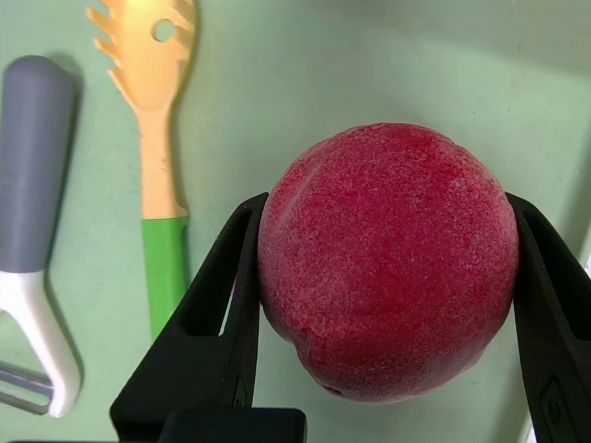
Query: I'd like the distance from the camera to the spot at pixel (335, 272).
Result: 91 mm
Query: Out of the spot at pixel (402, 39) and the peach at pixel (387, 263), which one is the farther away?
Result: the spot at pixel (402, 39)
Query: From the camera, how far is the spot at pixel (388, 183)?
Result: 93 mm
Query: Is the spot at pixel (430, 83) in excess of 80 mm from the lens?
Result: yes
Query: quick check: the spot at pixel (381, 272) or the spot at pixel (524, 16) closer to cam?
Result: the spot at pixel (381, 272)
